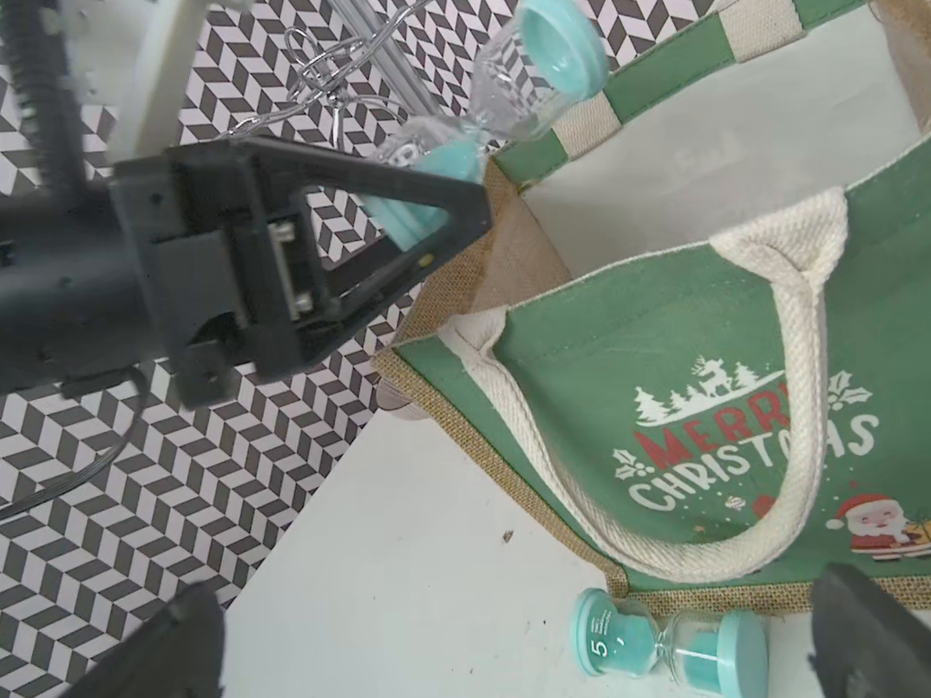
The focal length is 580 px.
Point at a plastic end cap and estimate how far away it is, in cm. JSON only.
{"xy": [557, 33], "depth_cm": 20.3}
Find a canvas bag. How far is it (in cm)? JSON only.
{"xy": [916, 431], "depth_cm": 22.7}
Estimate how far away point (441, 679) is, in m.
0.42
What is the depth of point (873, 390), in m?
0.22
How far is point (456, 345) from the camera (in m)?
0.24
